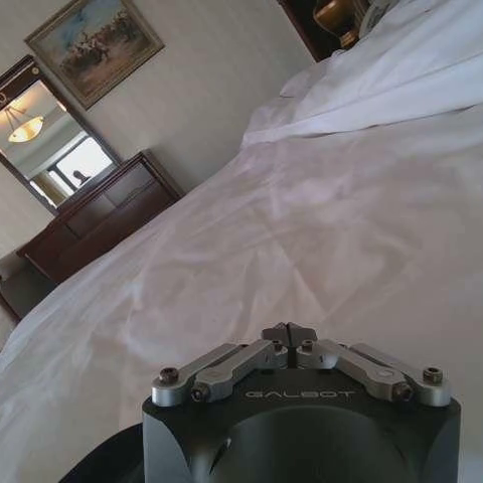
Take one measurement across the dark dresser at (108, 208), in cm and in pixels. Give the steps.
True span ~ 116.3 cm
Edges: (33, 263), (162, 170)
Span in pixels = sqrt((162 - 33)**2 + (263 - 170)**2) = 159 px
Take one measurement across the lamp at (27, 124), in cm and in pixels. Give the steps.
True span ~ 23.0 cm
Edges: (10, 124), (42, 124)
Span in pixels = 42 - 10 = 32 px
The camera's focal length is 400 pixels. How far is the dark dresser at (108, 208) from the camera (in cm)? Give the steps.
Depth = focal length * true span / span in pixels = 400 * 116.3 / 159 = 292.6 cm
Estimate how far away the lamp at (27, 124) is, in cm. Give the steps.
Depth = focal length * true span / span in pixels = 400 * 23.0 / 32 = 287.5 cm
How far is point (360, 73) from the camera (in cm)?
59.6
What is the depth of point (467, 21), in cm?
41.6
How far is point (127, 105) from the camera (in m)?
3.126
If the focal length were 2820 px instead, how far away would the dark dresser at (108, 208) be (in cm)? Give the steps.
Depth = focal length * true span / span in pixels = 2820 * 116.3 / 159 = 2062.7 cm
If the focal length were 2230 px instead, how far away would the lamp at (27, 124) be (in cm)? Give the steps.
Depth = focal length * true span / span in pixels = 2230 * 23.0 / 32 = 1602.8 cm
